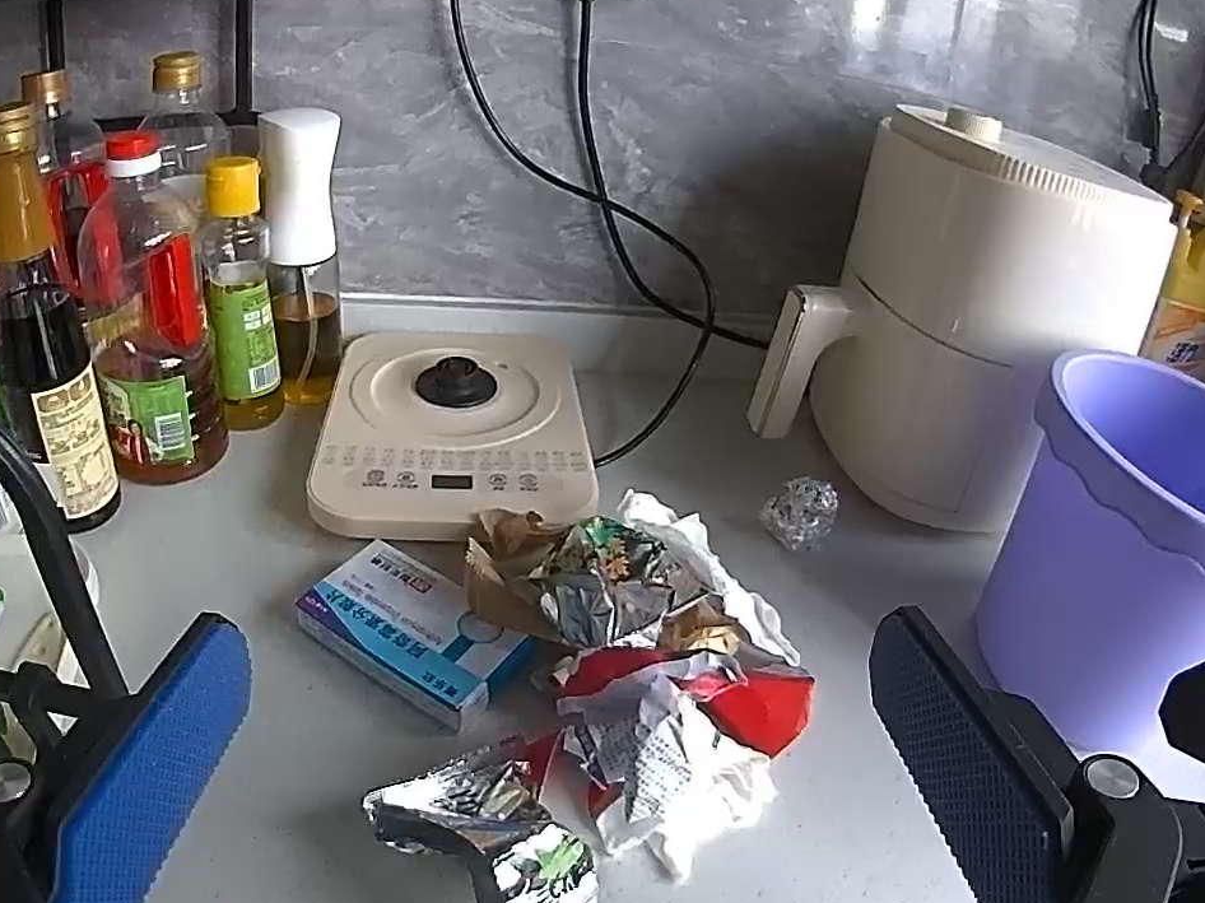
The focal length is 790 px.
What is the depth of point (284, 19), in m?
0.490
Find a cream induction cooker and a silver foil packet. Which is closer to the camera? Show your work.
Cream induction cooker: at (440, 426), depth: about 50.3 cm
Silver foil packet: at (475, 810), depth: about 26.4 cm
Depths: 26.4 < 50.3
Closer to the camera: silver foil packet
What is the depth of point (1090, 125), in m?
0.568
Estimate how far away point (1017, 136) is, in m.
0.495
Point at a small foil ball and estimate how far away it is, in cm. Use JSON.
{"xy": [800, 511], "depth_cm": 44.6}
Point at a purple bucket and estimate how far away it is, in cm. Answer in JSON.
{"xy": [1162, 494], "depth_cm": 25.2}
